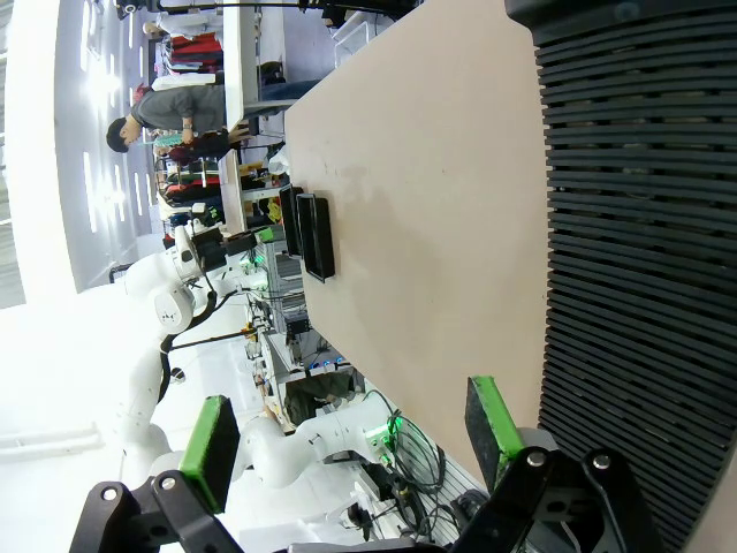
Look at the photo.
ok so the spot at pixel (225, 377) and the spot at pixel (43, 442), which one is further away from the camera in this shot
spot at pixel (43, 442)
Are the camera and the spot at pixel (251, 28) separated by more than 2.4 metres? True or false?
False
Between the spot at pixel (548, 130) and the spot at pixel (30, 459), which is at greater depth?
spot at pixel (30, 459)
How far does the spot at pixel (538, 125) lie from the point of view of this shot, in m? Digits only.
0.31
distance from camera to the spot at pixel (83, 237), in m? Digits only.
3.88
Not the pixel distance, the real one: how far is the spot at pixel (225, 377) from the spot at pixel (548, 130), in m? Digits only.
2.81
